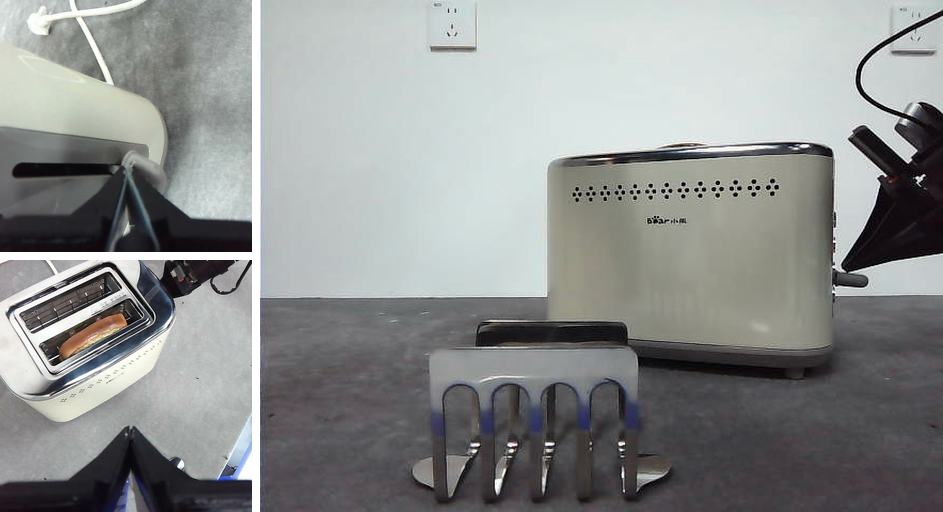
The camera is separated from the point at (134, 72) by 25.0 cm.
In camera coordinates, the button at (140, 161) has a depth of 14.4 cm.
When the point at (7, 239) and the point at (239, 88) are compared by distance to the camera, the closer is the point at (7, 239).
distance from the button at (140, 161) to the point at (134, 72) is roughly 13.1 cm
Checking the point at (126, 59) against the point at (165, 112), the one with less depth is the point at (165, 112).
A straight line from the point at (141, 24) to the point at (7, 239) would be 24.3 cm long.
